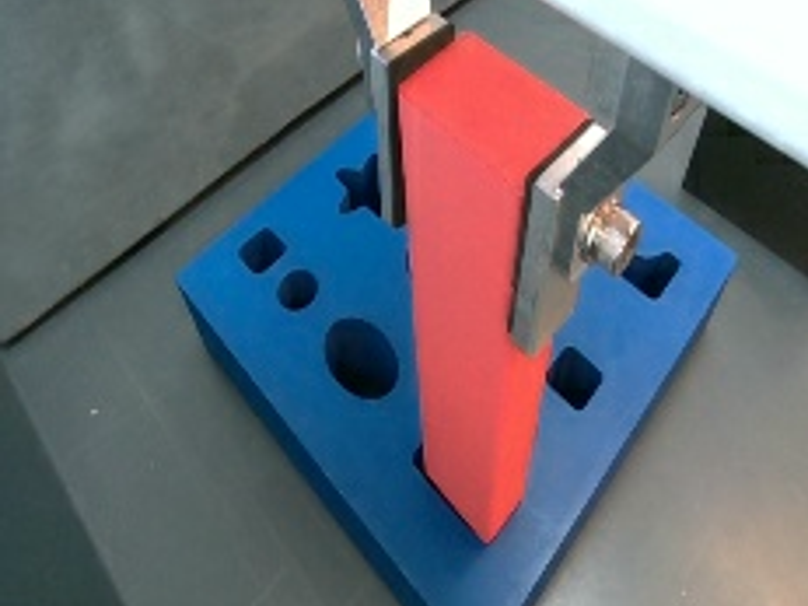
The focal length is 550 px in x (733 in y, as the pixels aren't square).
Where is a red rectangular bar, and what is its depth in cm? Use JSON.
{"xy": [477, 124], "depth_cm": 12.1}
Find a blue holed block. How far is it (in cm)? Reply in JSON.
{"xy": [306, 303], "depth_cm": 32.1}
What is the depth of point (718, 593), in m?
0.274
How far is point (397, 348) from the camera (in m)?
0.281
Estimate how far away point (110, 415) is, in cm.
32.3
